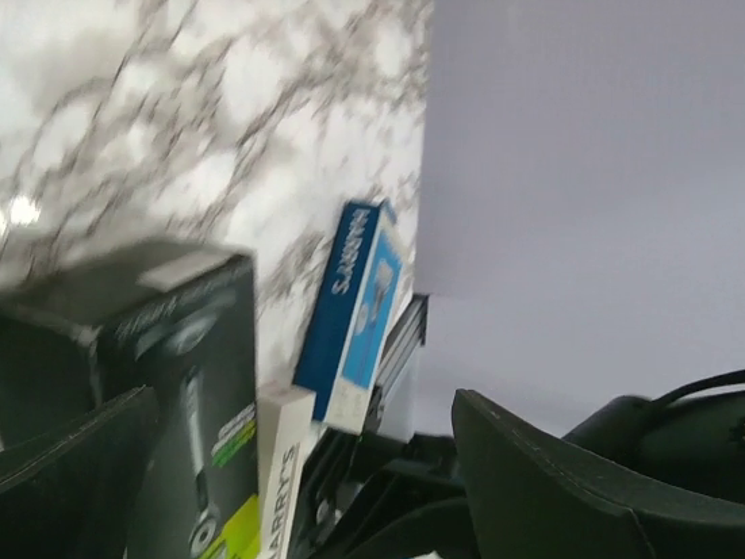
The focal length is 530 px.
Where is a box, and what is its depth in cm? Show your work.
Location: (350, 321)
Edges: (323, 423), (380, 204)
Apparent span = √((380 − 323)² + (423 − 204)²) = 226 px
Actual span ≈ 18.8 cm
Depth = focal length × actual span ÷ apparent span = 530 × 18.8 ÷ 226 = 44.1 cm
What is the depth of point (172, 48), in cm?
23.4
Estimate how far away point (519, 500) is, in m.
0.098
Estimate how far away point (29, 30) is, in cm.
17.3
